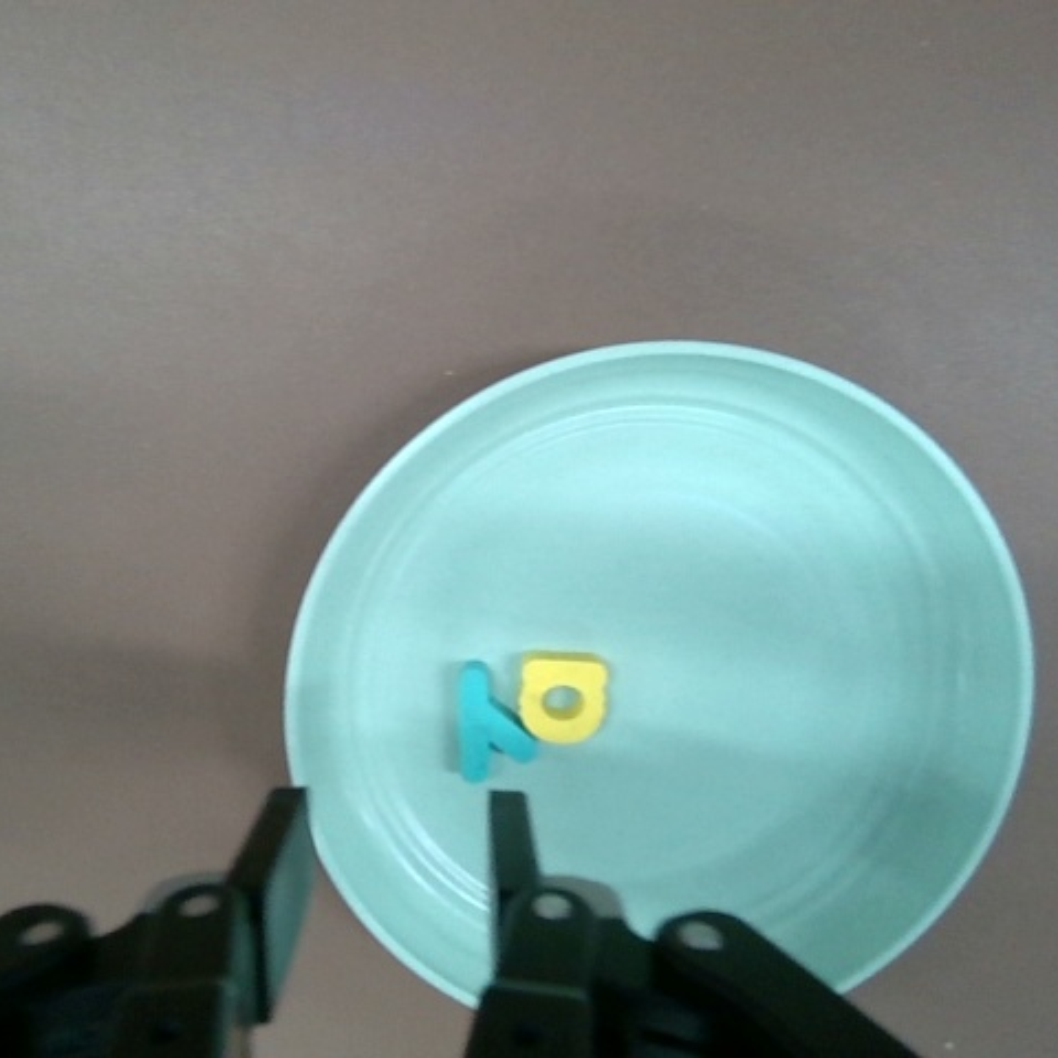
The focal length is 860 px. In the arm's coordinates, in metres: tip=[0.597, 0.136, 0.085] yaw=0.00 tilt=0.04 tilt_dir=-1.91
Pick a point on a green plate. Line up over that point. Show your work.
Green plate: pixel (893, 554)
Spot straight below the gripper: (420, 697)
Offset right in the picture ≈ 0.131 m
Offset up in the picture ≈ 0.041 m
Picture right, in the arm's axes = (cos(yaw), sin(yaw)) = (cos(0.00), sin(0.00)) = (1.000, 0.000)
Picture up, in the arm's axes = (-sin(yaw), cos(yaw)) = (0.000, 1.000)
Move = offset right × picture right + offset up × picture up = 0.131 × (1.000, 0.000) + 0.041 × (0.000, 1.000) = (0.131, 0.041) m
New position = tip + move = (0.597, 0.136) + (0.131, 0.041) = (0.728, 0.177) m
Distance to move = √(0.131² + 0.041²) = 0.137 m
Already lined up (within 0.02 m)? 0.137 ≥ 0.02, so no
